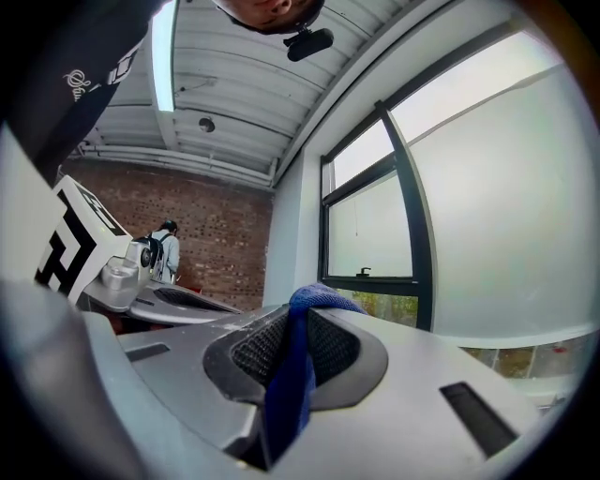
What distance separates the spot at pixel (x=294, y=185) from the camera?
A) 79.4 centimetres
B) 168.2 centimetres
B)
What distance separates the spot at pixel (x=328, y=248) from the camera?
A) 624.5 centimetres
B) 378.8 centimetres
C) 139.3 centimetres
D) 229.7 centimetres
C)
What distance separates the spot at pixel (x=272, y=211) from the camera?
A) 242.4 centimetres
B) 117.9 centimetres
A)
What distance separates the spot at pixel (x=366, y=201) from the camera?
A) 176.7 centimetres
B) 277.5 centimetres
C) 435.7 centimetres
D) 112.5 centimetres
D)
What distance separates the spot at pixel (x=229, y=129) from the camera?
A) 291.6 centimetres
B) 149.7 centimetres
B)
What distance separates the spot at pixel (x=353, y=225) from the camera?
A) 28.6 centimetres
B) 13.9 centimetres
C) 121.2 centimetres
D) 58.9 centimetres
C)
